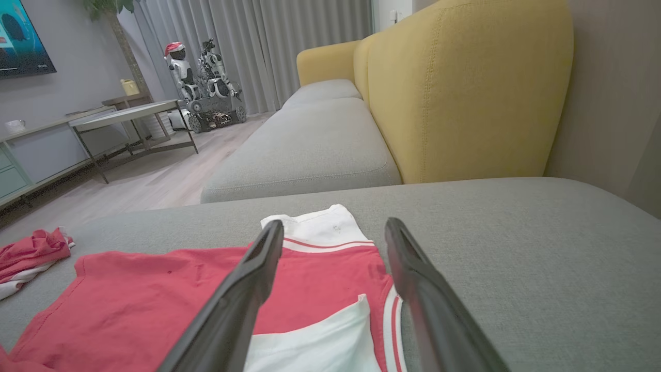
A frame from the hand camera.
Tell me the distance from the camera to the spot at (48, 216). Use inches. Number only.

61.8

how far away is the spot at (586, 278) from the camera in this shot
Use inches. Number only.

9.6

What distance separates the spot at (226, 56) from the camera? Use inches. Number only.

133.6

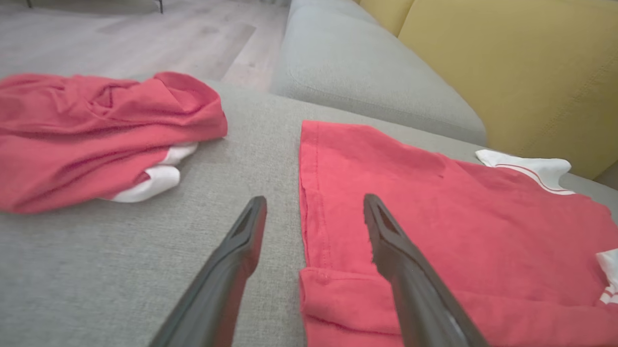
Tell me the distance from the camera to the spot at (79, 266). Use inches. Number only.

5.5

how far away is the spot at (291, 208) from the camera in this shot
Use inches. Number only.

8.0

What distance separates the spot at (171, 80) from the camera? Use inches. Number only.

8.9

